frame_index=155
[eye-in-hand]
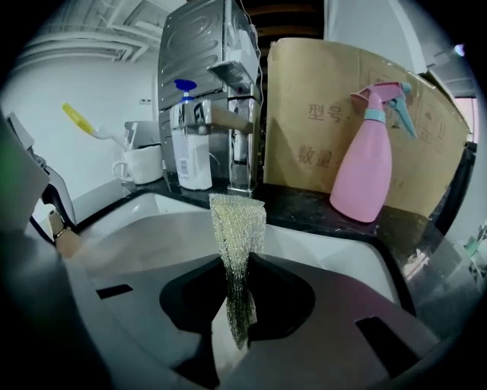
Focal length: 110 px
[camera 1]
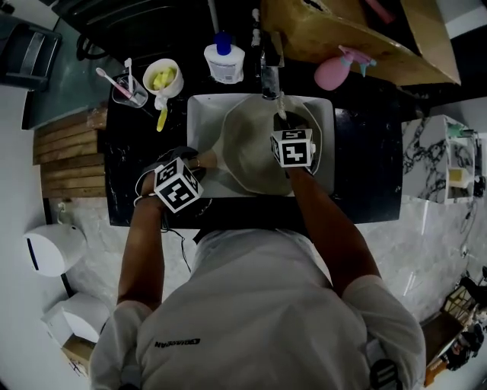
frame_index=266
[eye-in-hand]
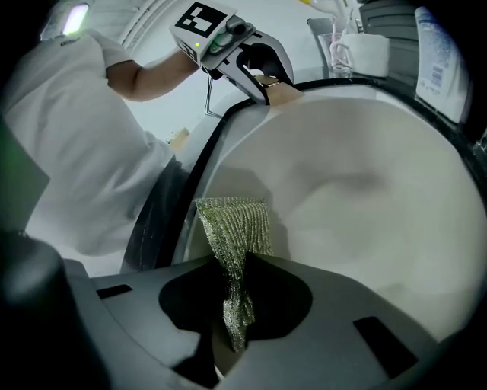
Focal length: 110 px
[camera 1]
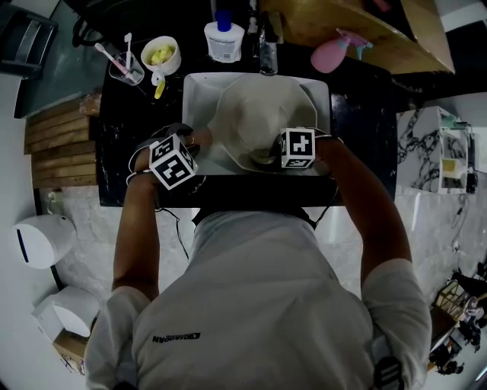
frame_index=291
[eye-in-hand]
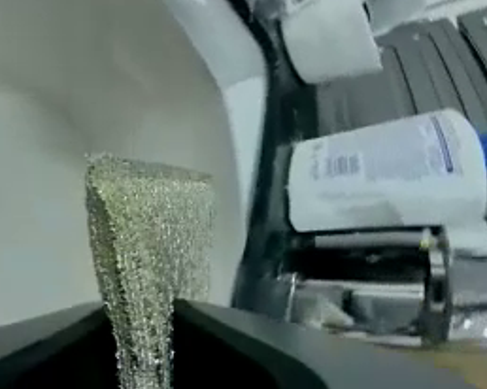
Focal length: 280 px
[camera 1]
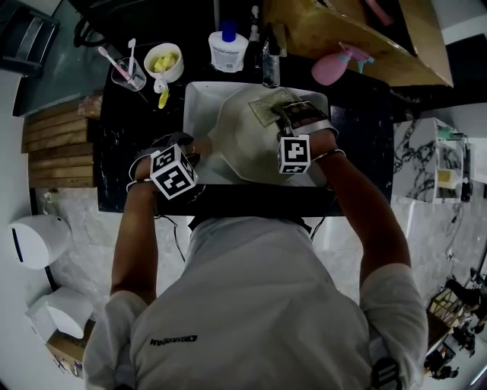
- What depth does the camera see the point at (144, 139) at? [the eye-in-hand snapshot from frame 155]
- approximately 134.5 centimetres
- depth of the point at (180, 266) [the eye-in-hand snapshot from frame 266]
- approximately 6.5 centimetres
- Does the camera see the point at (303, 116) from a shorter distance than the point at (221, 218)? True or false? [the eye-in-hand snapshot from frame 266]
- false
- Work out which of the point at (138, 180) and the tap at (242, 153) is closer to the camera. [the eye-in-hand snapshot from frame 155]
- the tap at (242, 153)
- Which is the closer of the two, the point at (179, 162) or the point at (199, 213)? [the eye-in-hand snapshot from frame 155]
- the point at (199, 213)
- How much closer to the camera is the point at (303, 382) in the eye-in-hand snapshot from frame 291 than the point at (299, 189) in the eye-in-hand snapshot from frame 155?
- 15.3 centimetres
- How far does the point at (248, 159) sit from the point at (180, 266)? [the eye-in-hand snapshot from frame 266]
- approximately 11.8 centimetres
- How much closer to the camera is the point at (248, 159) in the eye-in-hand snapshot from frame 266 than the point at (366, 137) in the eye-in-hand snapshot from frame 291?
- 10.3 centimetres
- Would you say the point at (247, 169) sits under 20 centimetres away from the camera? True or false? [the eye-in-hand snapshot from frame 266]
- true
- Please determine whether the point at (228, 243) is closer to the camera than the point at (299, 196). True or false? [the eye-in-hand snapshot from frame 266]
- true
